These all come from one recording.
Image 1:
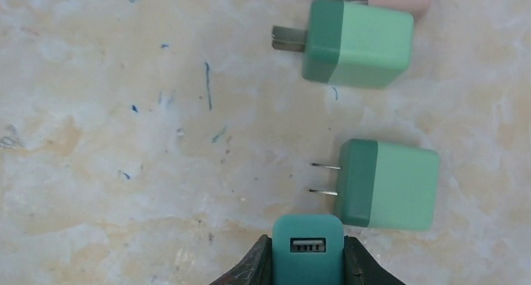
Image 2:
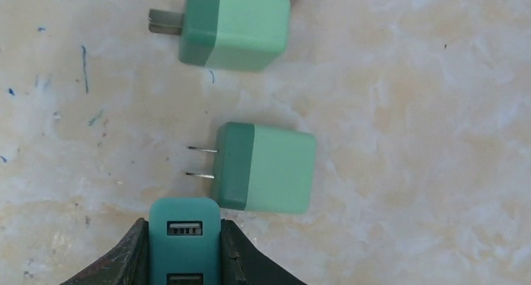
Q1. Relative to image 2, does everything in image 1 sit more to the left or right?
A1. right

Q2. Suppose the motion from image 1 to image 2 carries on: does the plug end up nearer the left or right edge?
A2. left

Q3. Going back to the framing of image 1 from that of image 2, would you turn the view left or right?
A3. left

